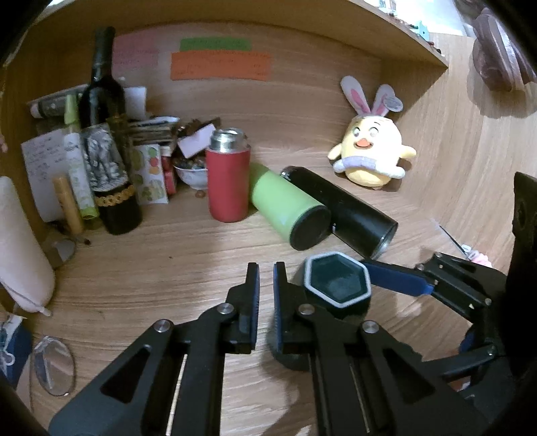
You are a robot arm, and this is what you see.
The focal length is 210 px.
Q: The wine bottle near <126, 215> stays put; if you carried the green bottle near <295, 214> there, would you move it right or left across the image?
1) right
2) left
A: 2)
Q: The red flask near <228, 152> wider than 0.09 m?
1) Yes
2) No
A: 2)
Q: Which horizontal direction does the wine bottle near <126, 215> take toward the red flask near <228, 152> in this image, right or left?
1) left
2) right
A: 2)
